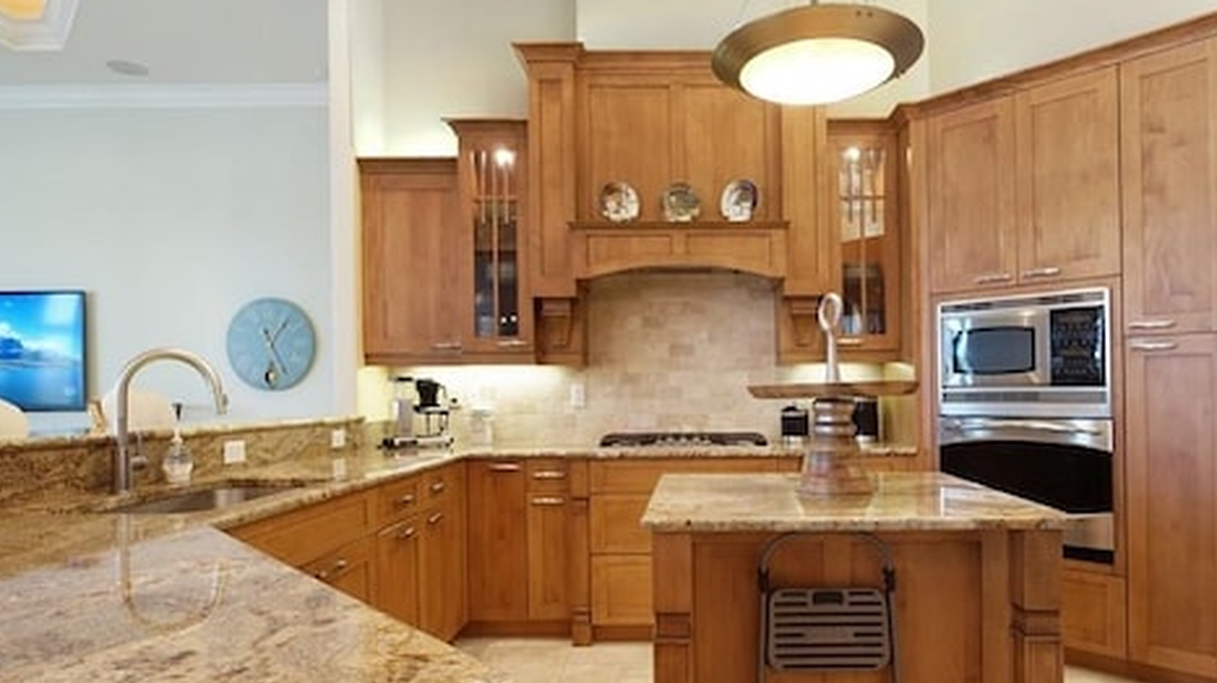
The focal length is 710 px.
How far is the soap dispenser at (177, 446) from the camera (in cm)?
227.3
